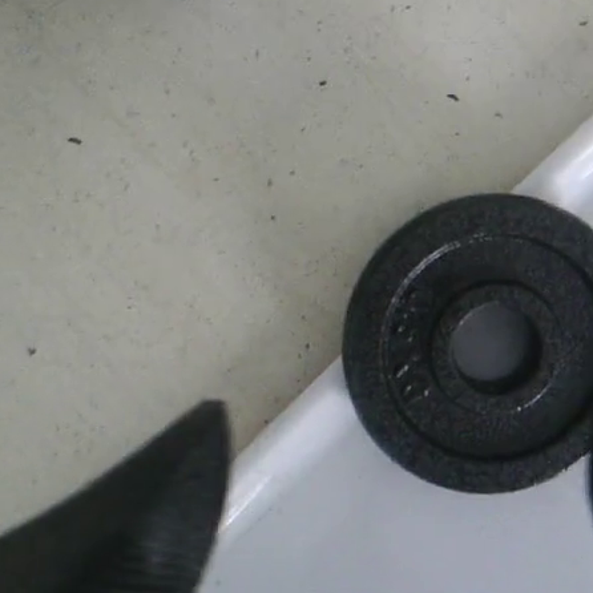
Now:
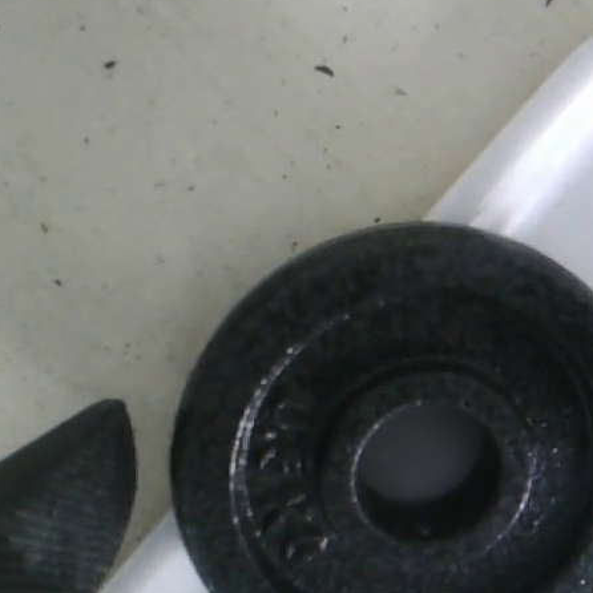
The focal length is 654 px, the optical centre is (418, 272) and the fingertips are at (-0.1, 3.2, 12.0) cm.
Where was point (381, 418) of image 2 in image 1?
[473, 309]
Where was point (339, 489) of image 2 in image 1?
[442, 352]
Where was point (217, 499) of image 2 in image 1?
[372, 347]
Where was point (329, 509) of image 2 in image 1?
[434, 364]
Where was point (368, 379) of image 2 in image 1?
[467, 285]
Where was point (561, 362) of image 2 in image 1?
[586, 289]
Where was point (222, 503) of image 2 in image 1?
[374, 350]
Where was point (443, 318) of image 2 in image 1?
[515, 252]
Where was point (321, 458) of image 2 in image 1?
[433, 330]
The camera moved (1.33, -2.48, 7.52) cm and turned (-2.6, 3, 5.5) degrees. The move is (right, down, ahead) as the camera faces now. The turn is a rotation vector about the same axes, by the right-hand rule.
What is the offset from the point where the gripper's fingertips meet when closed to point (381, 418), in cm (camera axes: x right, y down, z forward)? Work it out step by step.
Match in image 1: (473, 309)
Lens distortion: small
Without the rotation = (473, 309) rotated by (2.6, -3, -5.5) degrees = (440, 275)
Shift in y = 275 − 418 = -143 px
Pixels from centre = 275 − 272 = 3 px
Depth = (focal length × move down − pixels from centre × move ahead) ÷ shift = (654 × (-2.48) − 3 × 7.52) ÷ (-143) = (-1621.92 − 22.56) ÷ (-143) = -1644.48 ÷ (-143) = 11.5 cm
Right of the camera = (x − centre x) × depth ÷ focal length = (381 − 418) × 11.5 ÷ 654 = -0.7 cm
Down from the camera = (y − centre y) × depth ÷ focal length = (418 − 272) × 11.5 ÷ 654 = 2.6 cm
Offset = (right, down, depth) − fingertips = (-0.7, 2.6, 11.5) − (-0.1, 3.2, 12.0) = (-0.6, -0.6, -0.5) cm
Between the fingers? yes
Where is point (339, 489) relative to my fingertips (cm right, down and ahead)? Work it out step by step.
Match in image 1: (442, 352)
Lens distortion: small
Without the rotation = (442, 352) rotated by (2.6, -3, -5.5) degrees = (414, 321)
Shift in y = 321 − 489 = -168 px
Pixels from centre = 321 − 272 = 49 px
Depth = (focal length × move down − pixels from centre × move ahead) ÷ shift = (654 × (-2.48) − 49 × 7.52) ÷ (-168) = (-1621.92 − 368.48) ÷ (-168) = -1990.4 ÷ (-168) = 11.8 cm
Right of the camera = (x − centre x) × depth ÷ focal length = (339 − 418) × 11.8 ÷ 654 = -1.4 cm
Down from the camera = (y − centre y) × depth ÷ focal length = (489 − 272) × 11.8 ÷ 654 = 3.9 cm
Offset = (right, down, depth) − fingertips = (-1.4, 3.9, 11.8) − (-0.1, 3.2, 12.0) = (-1.3, 0.7, -0.2) cm
Between the fingers? yes
